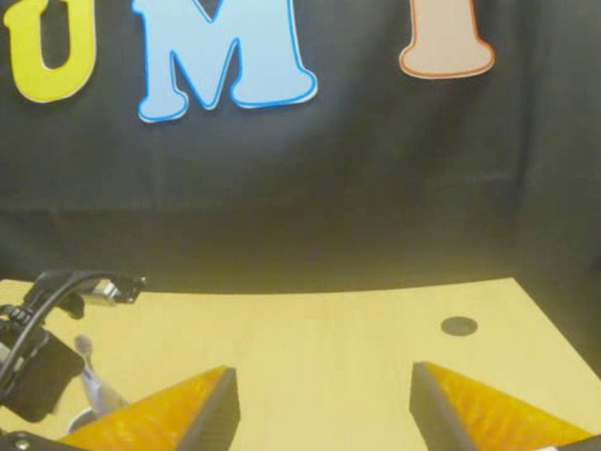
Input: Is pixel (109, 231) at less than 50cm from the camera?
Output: no
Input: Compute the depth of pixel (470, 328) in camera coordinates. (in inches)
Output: 21
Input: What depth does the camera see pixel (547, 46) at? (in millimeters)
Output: 480
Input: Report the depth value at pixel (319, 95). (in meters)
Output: 0.61
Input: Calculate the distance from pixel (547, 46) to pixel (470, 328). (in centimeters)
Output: 50
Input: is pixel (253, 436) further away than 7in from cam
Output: yes
